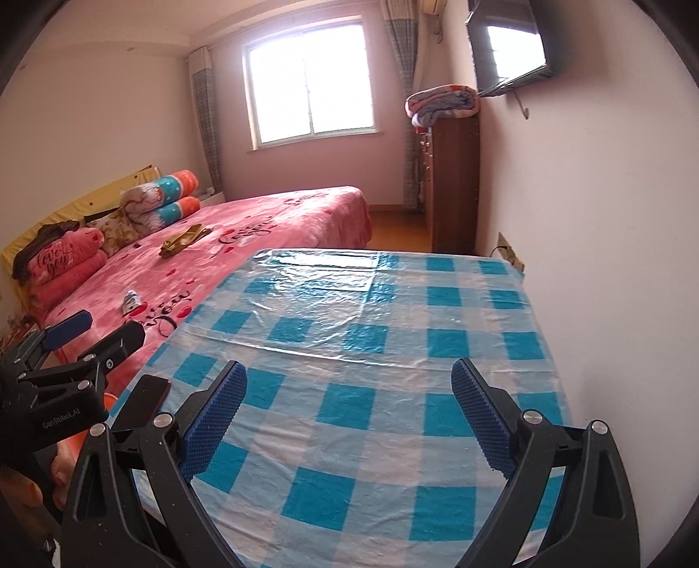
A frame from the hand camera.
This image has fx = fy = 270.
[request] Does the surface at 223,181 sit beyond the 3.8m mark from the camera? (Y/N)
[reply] N
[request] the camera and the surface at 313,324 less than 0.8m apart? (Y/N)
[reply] Y
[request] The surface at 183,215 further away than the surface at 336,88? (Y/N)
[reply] N
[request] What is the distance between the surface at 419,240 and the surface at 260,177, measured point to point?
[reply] 1.99m
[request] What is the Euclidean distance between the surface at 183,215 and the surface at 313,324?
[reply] 2.14m
